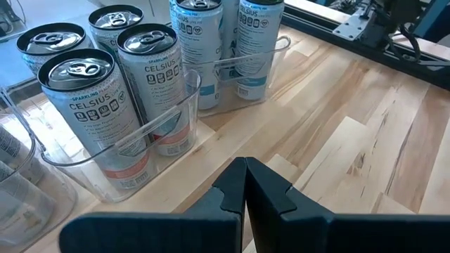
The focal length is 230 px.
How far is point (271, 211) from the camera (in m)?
0.066
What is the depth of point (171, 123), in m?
0.265
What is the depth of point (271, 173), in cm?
8.5
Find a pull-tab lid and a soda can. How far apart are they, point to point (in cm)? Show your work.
Pull-tab lid: at (148, 39), depth ≈ 21.3 cm
Soda can: at (260, 11), depth ≈ 26.6 cm
Gap in the image plane ≈ 12.6 cm
Depth gap = 26.6 − 21.3 = 5.3 cm
Distance = √(gap in the image plane² + depth gap²) = √(12.6² + 5.3²) = 13.7 cm
